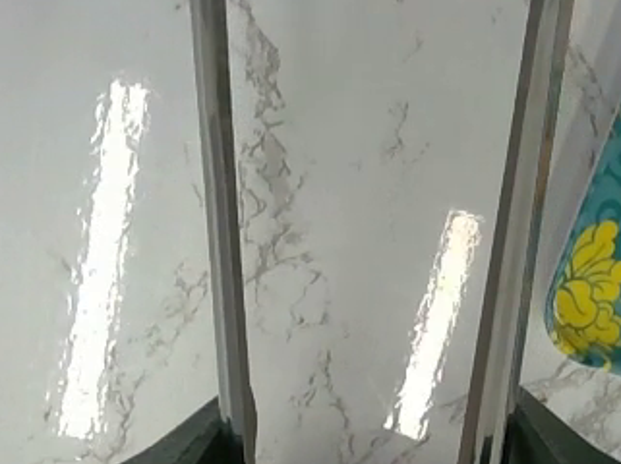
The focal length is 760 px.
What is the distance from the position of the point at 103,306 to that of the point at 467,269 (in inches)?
5.00

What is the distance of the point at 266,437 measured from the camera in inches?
10.98

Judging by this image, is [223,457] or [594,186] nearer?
[223,457]

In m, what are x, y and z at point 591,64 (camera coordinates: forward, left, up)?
(0.255, -0.095, 0.057)

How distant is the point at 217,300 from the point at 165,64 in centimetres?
7.8

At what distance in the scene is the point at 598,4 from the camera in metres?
0.251

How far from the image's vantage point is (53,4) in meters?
0.241

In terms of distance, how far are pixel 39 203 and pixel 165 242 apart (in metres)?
0.041

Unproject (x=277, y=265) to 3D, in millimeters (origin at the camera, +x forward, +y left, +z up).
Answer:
(264, 11, -12)

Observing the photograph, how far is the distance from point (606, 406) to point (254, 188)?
16.2 cm

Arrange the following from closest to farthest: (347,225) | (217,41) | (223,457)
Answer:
(223,457) → (217,41) → (347,225)

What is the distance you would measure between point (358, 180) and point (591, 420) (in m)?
0.135

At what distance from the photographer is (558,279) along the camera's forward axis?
0.256 metres

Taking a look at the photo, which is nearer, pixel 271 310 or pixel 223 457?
pixel 223 457

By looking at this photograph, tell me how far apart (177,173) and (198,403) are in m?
0.083

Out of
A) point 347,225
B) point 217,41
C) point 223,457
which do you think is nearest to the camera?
point 223,457

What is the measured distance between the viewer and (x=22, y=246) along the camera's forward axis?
25.6 cm

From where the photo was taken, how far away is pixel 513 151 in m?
0.261

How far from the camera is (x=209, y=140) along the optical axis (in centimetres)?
24.9

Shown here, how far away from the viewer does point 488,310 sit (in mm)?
269

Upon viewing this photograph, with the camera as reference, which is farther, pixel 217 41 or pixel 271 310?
pixel 271 310

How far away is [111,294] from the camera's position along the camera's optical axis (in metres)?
0.262

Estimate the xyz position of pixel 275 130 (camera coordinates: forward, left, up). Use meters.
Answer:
(0.253, 0.011, 0.033)
